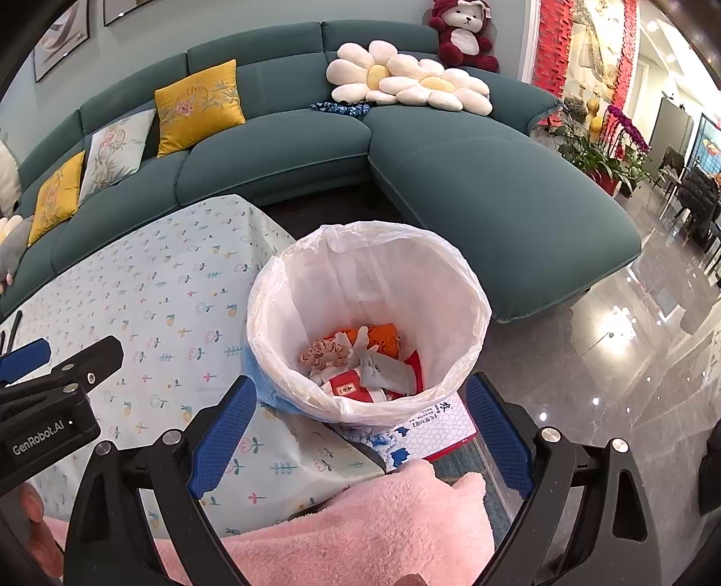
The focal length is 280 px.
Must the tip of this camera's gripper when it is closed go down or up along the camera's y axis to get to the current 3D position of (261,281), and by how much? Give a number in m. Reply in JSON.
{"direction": "up", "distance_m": 0.061}

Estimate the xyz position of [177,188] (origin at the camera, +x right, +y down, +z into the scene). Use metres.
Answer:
(-0.624, -0.388, 0.734)

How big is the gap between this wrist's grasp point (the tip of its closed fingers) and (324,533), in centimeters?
12.3

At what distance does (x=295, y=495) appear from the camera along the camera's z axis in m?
0.20

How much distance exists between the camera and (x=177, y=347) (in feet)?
0.94

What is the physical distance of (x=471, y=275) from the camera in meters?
0.31

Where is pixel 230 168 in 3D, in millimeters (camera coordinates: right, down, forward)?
(-427, -438, 763)

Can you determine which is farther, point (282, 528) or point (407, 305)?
point (407, 305)

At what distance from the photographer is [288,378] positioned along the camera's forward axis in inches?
9.33

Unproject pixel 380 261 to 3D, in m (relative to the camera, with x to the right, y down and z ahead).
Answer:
(0.025, -0.058, 0.389)

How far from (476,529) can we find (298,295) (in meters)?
0.34

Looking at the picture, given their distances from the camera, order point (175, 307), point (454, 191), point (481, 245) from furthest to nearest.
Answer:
point (454, 191) → point (481, 245) → point (175, 307)

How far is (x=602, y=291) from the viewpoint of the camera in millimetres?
921

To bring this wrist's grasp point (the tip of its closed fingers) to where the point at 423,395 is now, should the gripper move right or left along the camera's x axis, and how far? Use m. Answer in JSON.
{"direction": "right", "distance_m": 0.051}

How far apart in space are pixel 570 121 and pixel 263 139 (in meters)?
1.67

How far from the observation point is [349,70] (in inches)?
39.44

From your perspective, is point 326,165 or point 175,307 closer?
point 175,307

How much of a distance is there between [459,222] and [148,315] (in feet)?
1.93

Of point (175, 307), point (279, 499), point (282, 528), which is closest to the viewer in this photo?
point (282, 528)

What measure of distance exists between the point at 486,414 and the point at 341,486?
0.21 m

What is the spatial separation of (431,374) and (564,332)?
730 millimetres

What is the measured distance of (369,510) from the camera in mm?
158

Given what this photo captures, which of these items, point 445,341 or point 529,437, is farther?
point 445,341

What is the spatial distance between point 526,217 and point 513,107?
95.7cm

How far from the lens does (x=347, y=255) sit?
1.254 feet

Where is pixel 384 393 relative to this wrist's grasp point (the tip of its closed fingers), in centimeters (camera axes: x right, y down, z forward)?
(3.1, 9.6, 26.6)

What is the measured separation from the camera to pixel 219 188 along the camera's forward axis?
0.77 m
